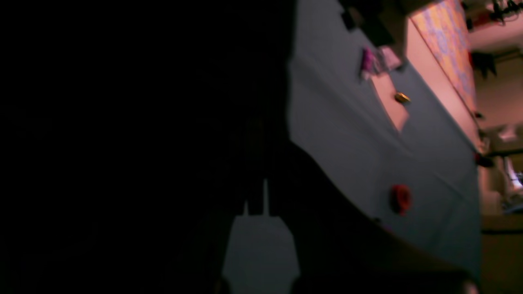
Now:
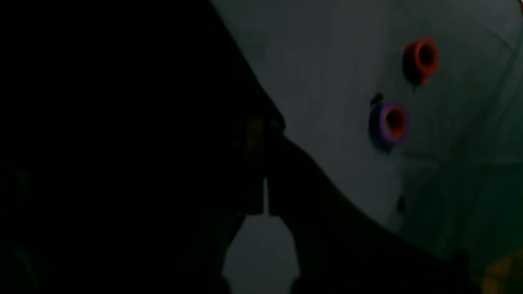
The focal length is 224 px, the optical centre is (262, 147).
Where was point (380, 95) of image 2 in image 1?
[378, 219]
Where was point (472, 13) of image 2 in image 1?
[427, 167]
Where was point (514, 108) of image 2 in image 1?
[449, 238]
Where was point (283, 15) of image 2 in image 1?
[335, 156]
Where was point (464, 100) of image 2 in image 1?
[422, 229]
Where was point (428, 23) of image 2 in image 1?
[405, 171]
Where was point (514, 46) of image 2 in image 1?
[448, 193]
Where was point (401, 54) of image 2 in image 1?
[390, 190]
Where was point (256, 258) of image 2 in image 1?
out of view
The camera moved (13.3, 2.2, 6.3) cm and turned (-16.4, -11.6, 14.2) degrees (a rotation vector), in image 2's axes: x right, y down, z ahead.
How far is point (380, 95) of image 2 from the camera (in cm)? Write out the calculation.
In image 1: (378, 219)
Lens distortion: small
With the camera's turn undone = (378, 219) rotated by (16.4, 11.6, -14.2) degrees = (446, 119)
Disparity in x = 446 - 380 = 66 px
Pixels from centre = 446 - 262 = 184 px
Depth = (focal length * move right - pixels from centre * move ahead) / disparity = (224 * 13.3 - 184 * 6.3) / 66 = (2979.2 - 1159.2) / 66 = 1820 / 66 = 27.6 cm
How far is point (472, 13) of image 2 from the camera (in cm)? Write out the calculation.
In image 1: (427, 167)
Lens distortion: too large to triangulate
Estimated depth: about 37.1 cm
